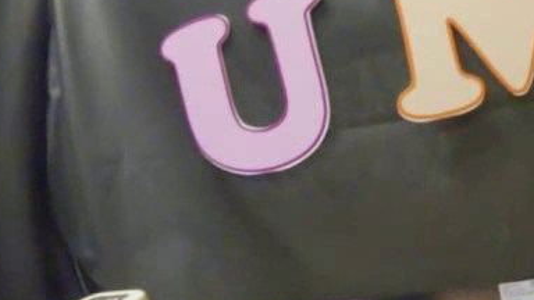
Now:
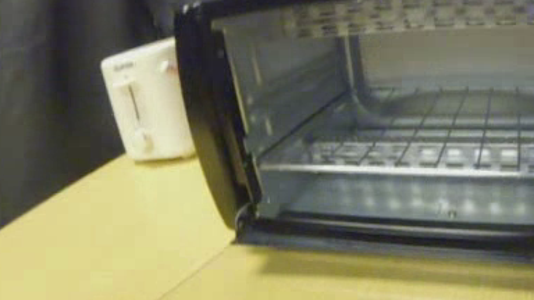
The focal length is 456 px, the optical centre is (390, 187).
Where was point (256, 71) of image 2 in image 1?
out of view
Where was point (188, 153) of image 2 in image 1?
out of view
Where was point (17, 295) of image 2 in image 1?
out of view
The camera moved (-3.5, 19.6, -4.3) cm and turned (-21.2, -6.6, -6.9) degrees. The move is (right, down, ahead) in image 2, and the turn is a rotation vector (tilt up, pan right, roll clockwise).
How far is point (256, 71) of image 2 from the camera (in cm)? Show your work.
In image 1: out of view, so can't triangulate
Depth ≈ 29.8 cm
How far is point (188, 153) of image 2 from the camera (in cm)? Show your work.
In image 1: out of view, so can't triangulate
Depth ≈ 55.2 cm
